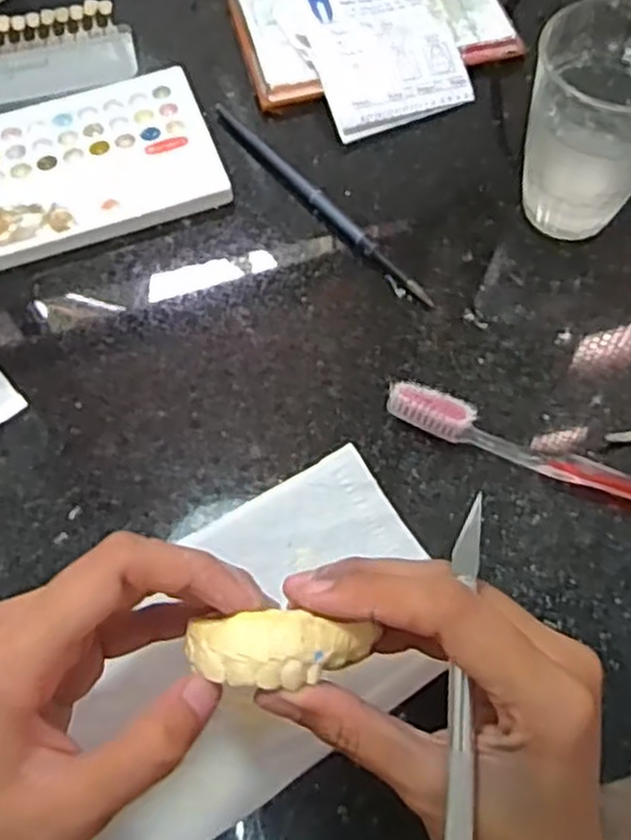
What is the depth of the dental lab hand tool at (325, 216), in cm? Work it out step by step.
Edge pixels: (217, 107), (429, 309)
True size across the line of sight ≈ 15.0 cm
Size in pixels = √((429 − 217)² + (309 − 107)²) = 293 px
Focal length ≈ 780 px
Depth = focal length × true size ÷ size in pixels = 780 × 15.0 ÷ 293 = 39.9 cm
